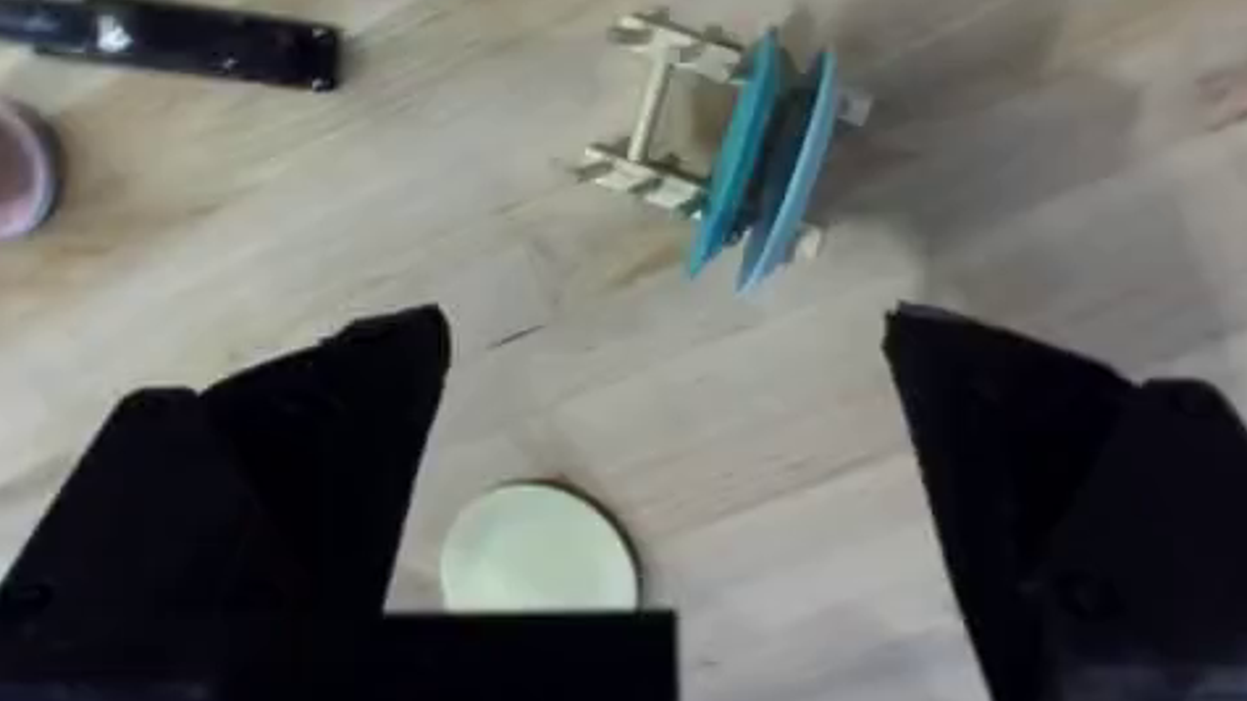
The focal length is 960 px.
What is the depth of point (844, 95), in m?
0.45
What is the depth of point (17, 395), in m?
0.60
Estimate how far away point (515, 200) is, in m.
0.51
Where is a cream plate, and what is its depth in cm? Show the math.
Location: (539, 552)
Edge pixels: (442, 547), (634, 547)
Apparent size = 634 − 442 = 192 px
True size ≈ 11.3 cm
Distance = focal length × true size / apparent size = 960 × 11.3 / 192 = 56.5 cm
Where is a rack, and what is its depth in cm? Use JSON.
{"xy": [662, 114], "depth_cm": 48.3}
